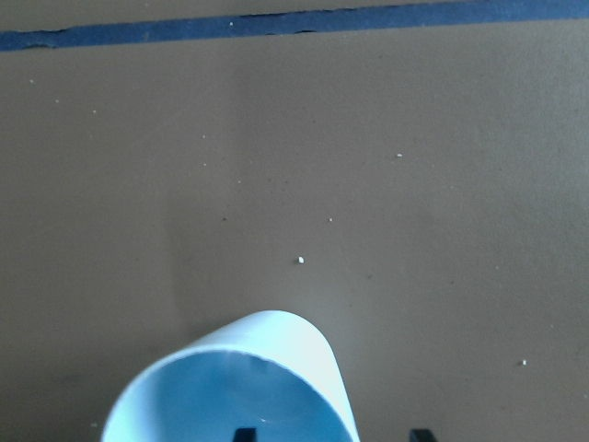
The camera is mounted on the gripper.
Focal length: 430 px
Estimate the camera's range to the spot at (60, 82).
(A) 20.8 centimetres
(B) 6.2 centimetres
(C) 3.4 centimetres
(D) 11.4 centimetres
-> (A) 20.8 centimetres
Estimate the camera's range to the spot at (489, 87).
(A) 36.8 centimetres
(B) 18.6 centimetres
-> (B) 18.6 centimetres
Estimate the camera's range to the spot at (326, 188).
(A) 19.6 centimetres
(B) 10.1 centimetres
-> (A) 19.6 centimetres
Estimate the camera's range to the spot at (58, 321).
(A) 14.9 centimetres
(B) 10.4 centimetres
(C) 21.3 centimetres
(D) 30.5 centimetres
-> (C) 21.3 centimetres
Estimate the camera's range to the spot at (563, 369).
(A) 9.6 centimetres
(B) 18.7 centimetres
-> (B) 18.7 centimetres
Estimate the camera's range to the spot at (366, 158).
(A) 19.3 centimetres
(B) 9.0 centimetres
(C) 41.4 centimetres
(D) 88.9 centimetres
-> (A) 19.3 centimetres
